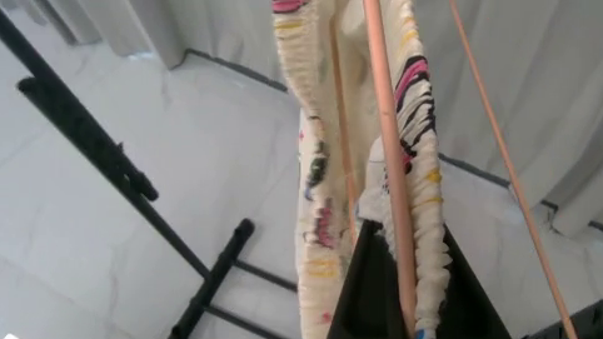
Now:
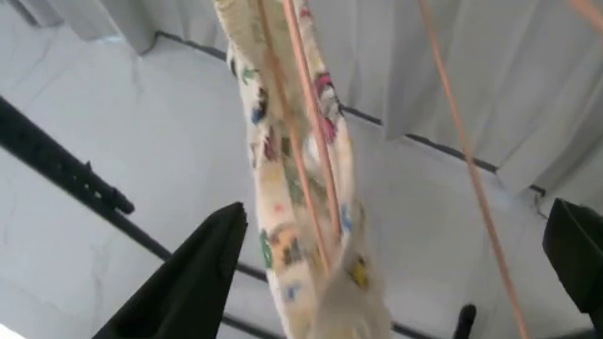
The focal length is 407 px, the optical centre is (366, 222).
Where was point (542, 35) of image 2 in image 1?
[554, 49]
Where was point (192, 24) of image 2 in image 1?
[220, 42]
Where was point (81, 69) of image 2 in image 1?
[115, 82]
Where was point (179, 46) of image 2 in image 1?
[207, 63]
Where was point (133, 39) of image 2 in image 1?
[164, 55]
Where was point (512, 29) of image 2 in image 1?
[525, 43]
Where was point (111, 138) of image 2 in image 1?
[138, 145]
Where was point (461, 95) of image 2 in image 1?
[475, 110]
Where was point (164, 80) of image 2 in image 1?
[191, 94]
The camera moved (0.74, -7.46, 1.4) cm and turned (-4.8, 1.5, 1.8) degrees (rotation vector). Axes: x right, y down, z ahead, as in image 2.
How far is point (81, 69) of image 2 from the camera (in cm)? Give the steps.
In image 1: (115, 82)
Lens distortion: small
Corrected for the turn = (115, 82) rotated by (4.8, -1.5, -1.8) degrees = (86, 48)
Disparity in y = 48 - 69 = -21 px
Pixels from centre = 48 - 222 = -174 px
Depth = (focal length * move down - pixels from centre * move ahead) / disparity = (407 * (-7.46) - (-174) * 1.4) / (-21) = (-3036.22 - (-243.6)) / (-21) = -2792.62 / (-21) = 133.0 cm
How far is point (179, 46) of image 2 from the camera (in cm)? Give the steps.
In image 1: (207, 63)
Lens distortion: small
Corrected for the turn = (207, 63) rotated by (4.8, -1.5, -1.8) degrees = (183, 26)
Disparity in y = 26 - 46 = -20 px
Pixels from centre = 26 - 222 = -196 px
Depth = (focal length * move down - pixels from centre * move ahead) / disparity = (407 * (-7.46) - (-196) * 1.4) / (-20) = (-3036.22 - (-274.4)) / (-20) = -2761.82 / (-20) = 138.1 cm
